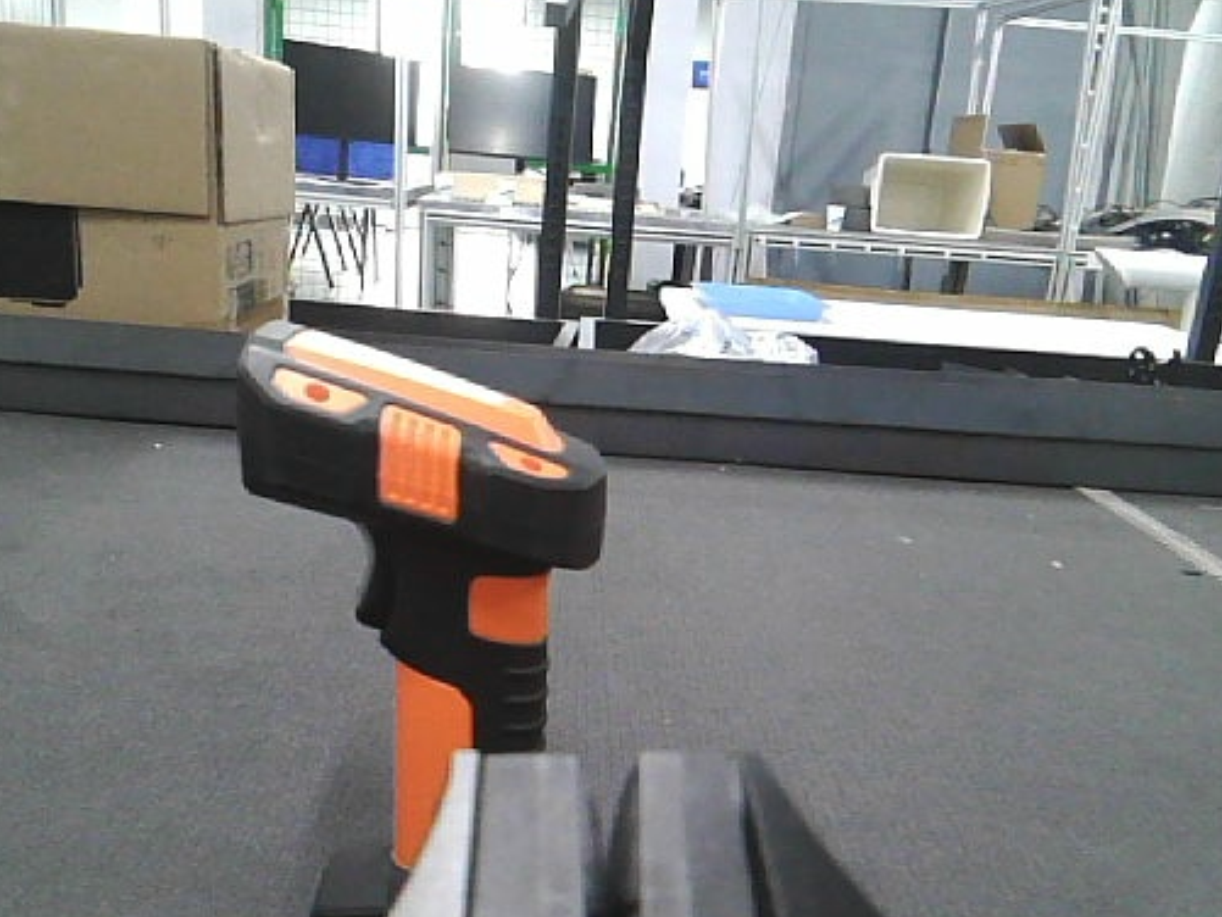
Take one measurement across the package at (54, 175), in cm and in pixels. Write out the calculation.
True span ~ 21.6 cm
Endpoints: (44, 312), (66, 30)
Span in pixels = sqrt((66 - 44)**2 + (312 - 30)**2) = 283 px
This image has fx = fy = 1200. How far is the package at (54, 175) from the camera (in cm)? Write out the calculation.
Distance from the camera = focal length * true span / span in pixels = 1200 * 21.6 / 283 = 91.6 cm
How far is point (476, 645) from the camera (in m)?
0.334
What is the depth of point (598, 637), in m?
0.612
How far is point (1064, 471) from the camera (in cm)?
97.3
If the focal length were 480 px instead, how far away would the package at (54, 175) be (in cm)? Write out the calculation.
Distance from the camera = focal length * true span / span in pixels = 480 * 21.6 / 283 = 36.6 cm
